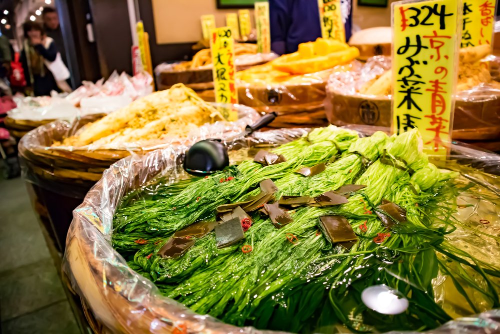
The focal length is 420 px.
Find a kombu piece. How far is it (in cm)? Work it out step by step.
Pixel: (196, 230)
Edges: (173, 236), (217, 224)
Apparent size = √((217 − 173)² + (236 − 224)²) = 46 px
Real size ≈ 6.8 cm
Distance from the camera = focal length × real size / apparent size = 420 × 6.8 / 46 = 62.1 cm
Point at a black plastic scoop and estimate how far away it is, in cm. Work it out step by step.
Pixel: (216, 151)
Edges: (185, 170), (276, 115)
Apparent size = √((276 − 185)² + (170 − 115)²) = 106 px
Real size ≈ 21.3 cm
Distance from the camera = focal length × real size / apparent size = 420 × 21.3 / 106 = 84.4 cm
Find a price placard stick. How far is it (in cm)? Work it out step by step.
Pixel: (224, 69)
Edges: (221, 27), (229, 119)
Apparent size = √((229 − 221)² + (119 − 27)²) = 92 px
Real size ≈ 26.9 cm
Distance from the camera = focal length × real size / apparent size = 420 × 26.9 / 92 = 122.8 cm
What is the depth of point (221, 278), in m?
0.551
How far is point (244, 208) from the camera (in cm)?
64.8
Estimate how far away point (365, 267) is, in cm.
56.2
